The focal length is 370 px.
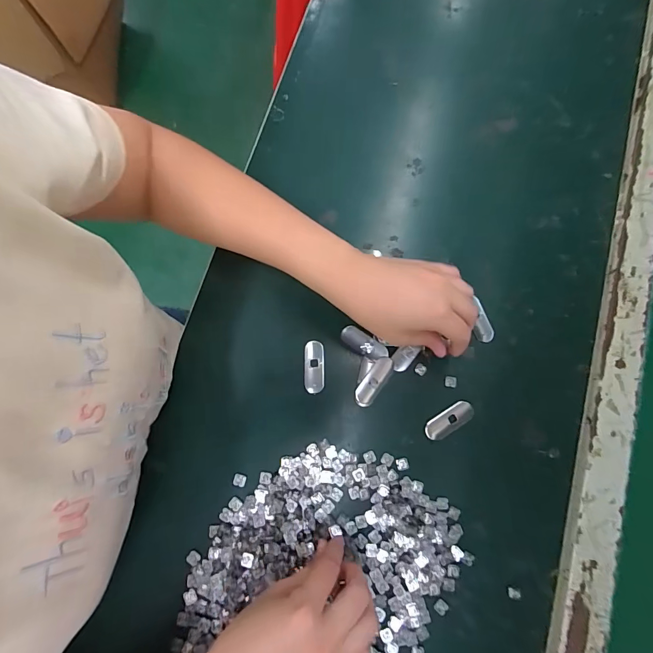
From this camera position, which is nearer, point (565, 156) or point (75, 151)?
point (75, 151)

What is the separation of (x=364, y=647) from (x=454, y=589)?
115mm

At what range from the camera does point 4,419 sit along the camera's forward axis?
0.184 meters

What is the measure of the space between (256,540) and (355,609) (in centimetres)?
10.6

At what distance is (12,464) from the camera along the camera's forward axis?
0.188 m

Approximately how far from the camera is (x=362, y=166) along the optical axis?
15.98 inches

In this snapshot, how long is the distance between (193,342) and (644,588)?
77.8 centimetres

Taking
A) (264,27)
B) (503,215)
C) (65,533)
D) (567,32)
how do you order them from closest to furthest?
1. (65,533)
2. (503,215)
3. (567,32)
4. (264,27)

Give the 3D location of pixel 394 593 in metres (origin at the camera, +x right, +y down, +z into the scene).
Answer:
(0.059, 0.233, 0.322)

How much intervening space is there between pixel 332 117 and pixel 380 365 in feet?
0.931

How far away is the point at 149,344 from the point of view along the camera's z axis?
11.19 inches

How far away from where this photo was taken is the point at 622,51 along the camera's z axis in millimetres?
434

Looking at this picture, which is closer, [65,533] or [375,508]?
[65,533]

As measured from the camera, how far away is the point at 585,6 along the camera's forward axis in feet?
1.432

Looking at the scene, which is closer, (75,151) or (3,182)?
(3,182)

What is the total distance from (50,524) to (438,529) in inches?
11.54

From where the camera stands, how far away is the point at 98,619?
0.307 meters

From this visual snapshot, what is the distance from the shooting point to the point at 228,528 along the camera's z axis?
329 millimetres

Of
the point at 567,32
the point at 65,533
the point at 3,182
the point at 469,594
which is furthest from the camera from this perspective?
the point at 567,32

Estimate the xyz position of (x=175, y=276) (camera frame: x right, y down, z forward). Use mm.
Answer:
(-435, -144, 1065)

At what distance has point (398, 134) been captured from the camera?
413mm

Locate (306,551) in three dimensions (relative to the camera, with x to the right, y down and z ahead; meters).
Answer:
(-0.018, 0.195, 0.320)

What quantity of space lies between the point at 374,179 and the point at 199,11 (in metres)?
1.321
